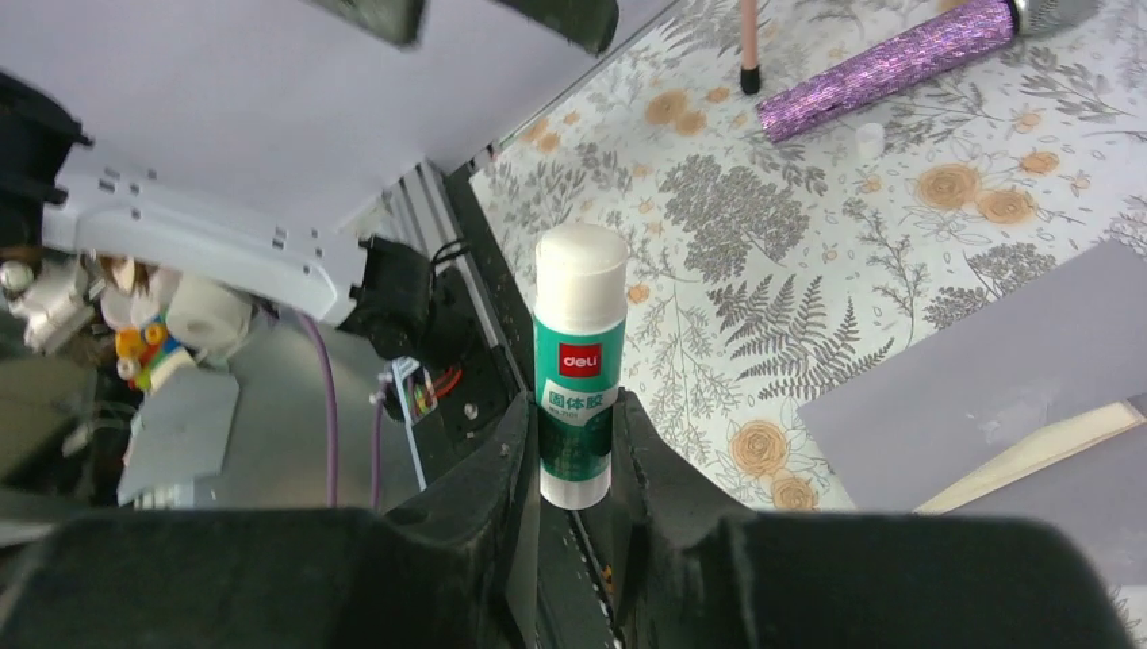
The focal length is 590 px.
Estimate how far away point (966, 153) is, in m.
0.429
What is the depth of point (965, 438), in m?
0.351
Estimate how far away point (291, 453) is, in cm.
66.8
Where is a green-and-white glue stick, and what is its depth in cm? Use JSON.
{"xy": [583, 250], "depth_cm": 10.9}
